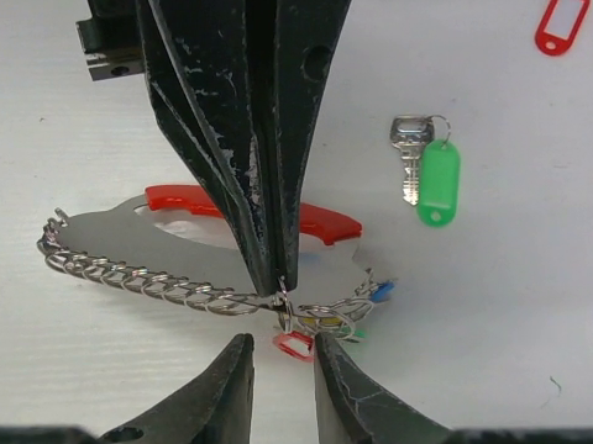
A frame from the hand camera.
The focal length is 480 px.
<question>Which way, left or right, should the red tag at (560, 26) be pushed, as seen from the camera, to bring it to the middle of the picture?</question>
<answer>left</answer>
<question>Measured horizontally, which side edge of the photo is a longer distance from the small key at (412, 132): right or left?</question>
<answer>left</answer>
<question>If a plate must go to the left of both the green tag at (440, 174) and the red tag at (560, 26) in the image, which one must it go beside, the green tag at (440, 174) or the red tag at (560, 26)?</question>
<answer>the green tag</answer>
<question>If y increases upward from the bottom of the image, is the y of the red tag at (560, 26) minus the y of the green tag at (440, 174) positive or negative?</question>
<answer>positive</answer>
<question>Would a gripper entering from the left border of the photo reach the green tag at (440, 174) sooner than one entering from the right border?</question>
<answer>no</answer>
<question>Splitting the photo down the middle, which half would be wrong to throw away if the small key at (412, 132) is needed, left or right?</question>
<answer>right</answer>
